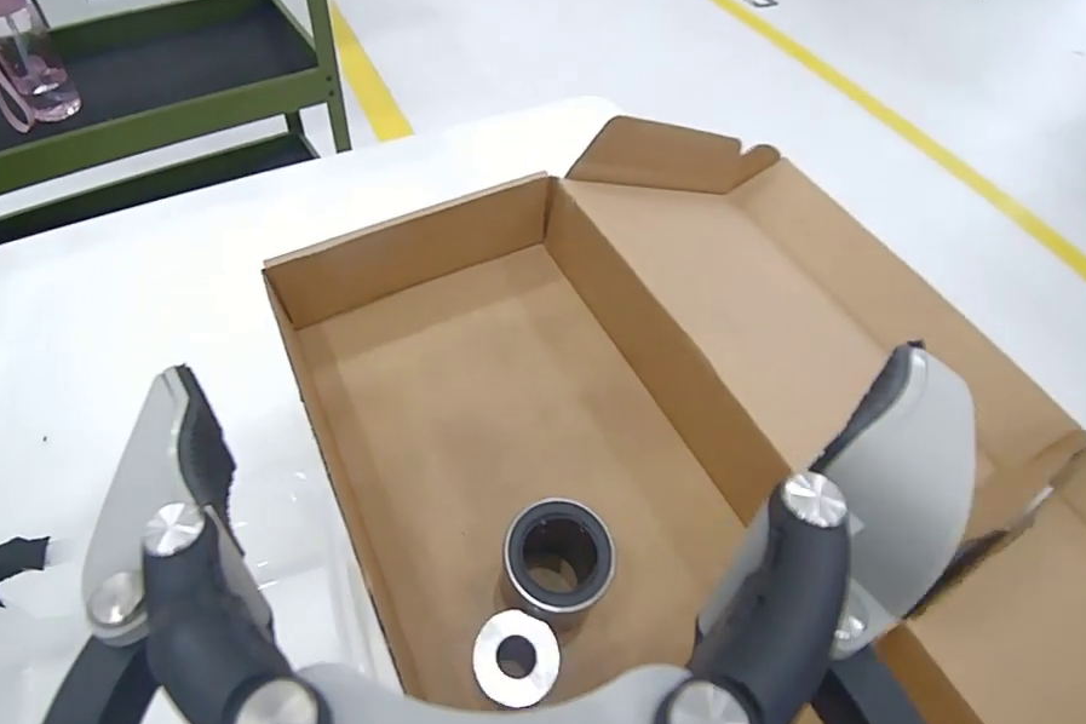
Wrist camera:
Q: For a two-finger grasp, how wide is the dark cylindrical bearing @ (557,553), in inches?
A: 2.0 inches
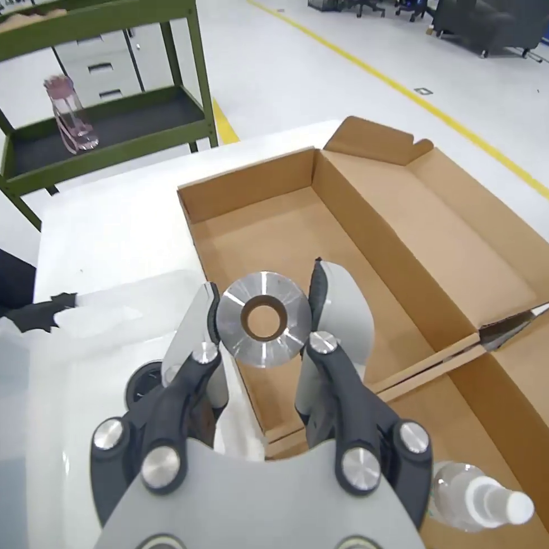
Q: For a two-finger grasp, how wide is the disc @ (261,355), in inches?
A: 1.6 inches
